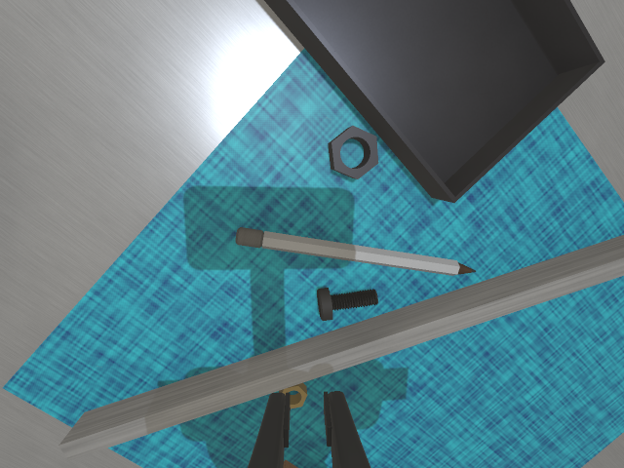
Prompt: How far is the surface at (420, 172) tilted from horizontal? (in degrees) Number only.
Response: 90

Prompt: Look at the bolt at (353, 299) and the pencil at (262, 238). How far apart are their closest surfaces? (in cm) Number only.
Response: 1.2

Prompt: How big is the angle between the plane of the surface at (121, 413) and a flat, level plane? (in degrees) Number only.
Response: 90

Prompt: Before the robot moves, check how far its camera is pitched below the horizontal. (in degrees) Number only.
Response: 75

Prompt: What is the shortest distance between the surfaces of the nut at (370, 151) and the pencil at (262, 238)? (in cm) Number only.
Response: 3.0

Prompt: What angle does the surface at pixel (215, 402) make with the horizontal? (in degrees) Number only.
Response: 0

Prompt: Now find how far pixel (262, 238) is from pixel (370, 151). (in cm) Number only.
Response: 6.0

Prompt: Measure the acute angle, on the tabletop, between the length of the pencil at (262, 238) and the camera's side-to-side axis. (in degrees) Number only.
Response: 10

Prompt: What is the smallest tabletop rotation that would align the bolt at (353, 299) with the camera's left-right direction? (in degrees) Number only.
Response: 6

